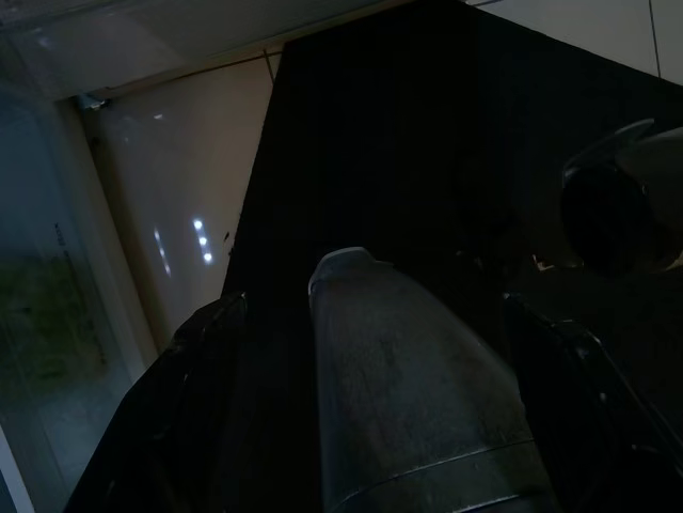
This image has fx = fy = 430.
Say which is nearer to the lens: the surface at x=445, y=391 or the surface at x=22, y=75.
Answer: It looks like the surface at x=445, y=391 is nearer.
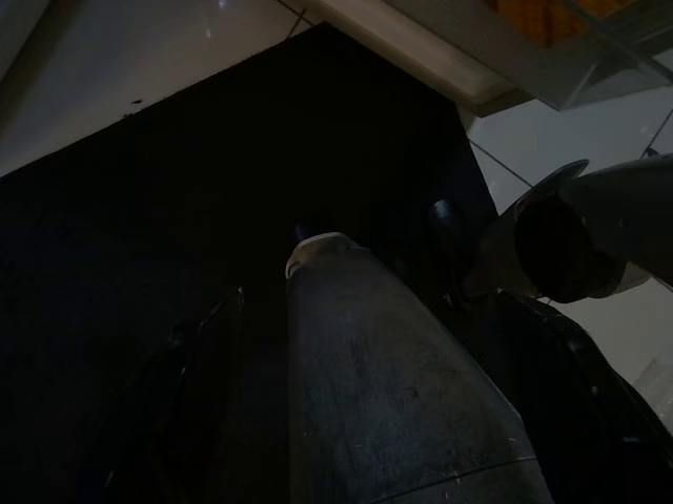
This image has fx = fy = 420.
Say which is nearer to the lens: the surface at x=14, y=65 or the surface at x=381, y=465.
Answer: It looks like the surface at x=381, y=465 is nearer.
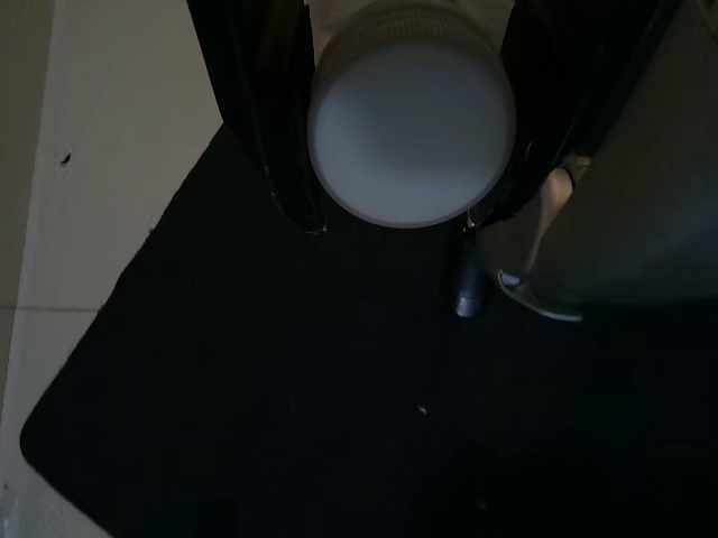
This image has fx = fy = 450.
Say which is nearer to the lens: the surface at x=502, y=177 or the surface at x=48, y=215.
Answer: It looks like the surface at x=502, y=177 is nearer.
